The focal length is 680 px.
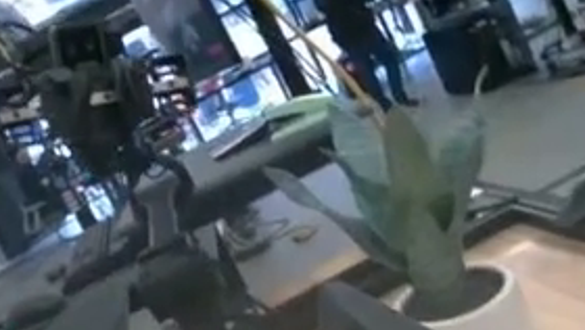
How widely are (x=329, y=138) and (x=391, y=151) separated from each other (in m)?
0.614

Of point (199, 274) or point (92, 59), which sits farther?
point (199, 274)

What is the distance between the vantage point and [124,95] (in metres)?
0.578

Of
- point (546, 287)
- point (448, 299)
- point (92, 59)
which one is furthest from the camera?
point (546, 287)

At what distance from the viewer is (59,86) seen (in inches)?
21.85

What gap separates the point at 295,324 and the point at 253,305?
5.2 centimetres

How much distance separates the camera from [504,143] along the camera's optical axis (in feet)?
13.391

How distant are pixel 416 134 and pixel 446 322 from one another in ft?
0.466

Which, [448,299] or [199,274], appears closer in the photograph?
[448,299]

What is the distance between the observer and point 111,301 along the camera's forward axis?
0.307 ft

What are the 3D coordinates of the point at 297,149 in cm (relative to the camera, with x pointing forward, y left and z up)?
(108.1, -0.3, 2.4)

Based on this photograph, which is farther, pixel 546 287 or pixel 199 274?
pixel 199 274

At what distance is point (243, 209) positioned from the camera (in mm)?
1087

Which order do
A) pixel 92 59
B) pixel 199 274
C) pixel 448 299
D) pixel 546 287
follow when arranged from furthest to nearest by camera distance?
1. pixel 199 274
2. pixel 546 287
3. pixel 92 59
4. pixel 448 299

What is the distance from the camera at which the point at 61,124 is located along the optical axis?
0.558 meters

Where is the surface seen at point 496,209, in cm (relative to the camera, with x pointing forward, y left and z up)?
(82.8, -22.8, -5.3)

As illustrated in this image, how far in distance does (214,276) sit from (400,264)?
0.273 metres

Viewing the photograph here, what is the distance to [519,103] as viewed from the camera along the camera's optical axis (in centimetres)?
472.6

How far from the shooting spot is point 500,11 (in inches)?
189.54

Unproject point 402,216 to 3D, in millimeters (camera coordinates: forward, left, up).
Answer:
(507, -76, -37)

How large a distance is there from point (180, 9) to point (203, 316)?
586 millimetres

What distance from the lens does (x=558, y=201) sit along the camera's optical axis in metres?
0.773

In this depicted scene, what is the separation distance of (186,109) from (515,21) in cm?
453.9
